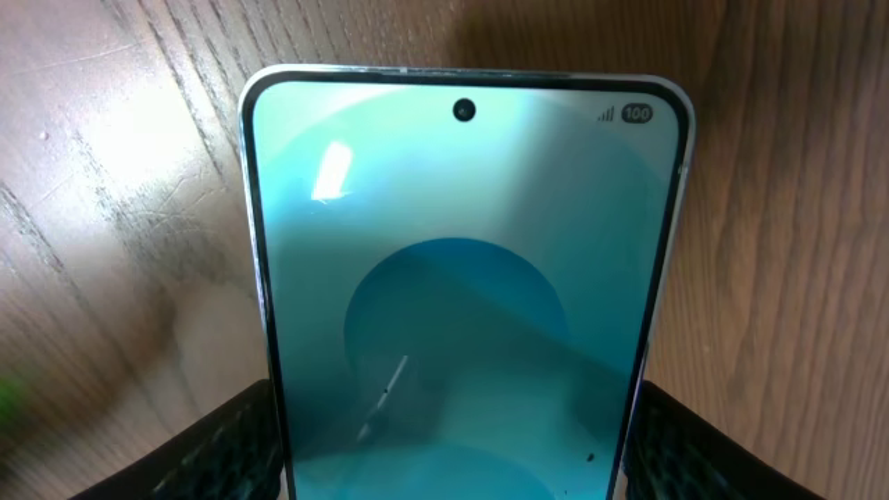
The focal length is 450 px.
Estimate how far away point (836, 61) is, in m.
0.173
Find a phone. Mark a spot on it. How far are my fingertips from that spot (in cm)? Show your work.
Where the fingertips would meet: at (443, 411), depth ≈ 9.5 cm
Phone: at (464, 193), depth ≈ 7.4 cm
Forward = object depth − fingertip depth = 7.4 − 9.5 = -2.1 cm
Right of the fingertips ≈ 0.4 cm
Down from the fingertips ≈ -4.3 cm
Total distance = √(forward² + right² + down²) = √((-2.1)² + 0.4² + (-4.3)²) = 4.8 cm
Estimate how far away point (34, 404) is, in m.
0.196
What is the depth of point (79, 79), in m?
0.145
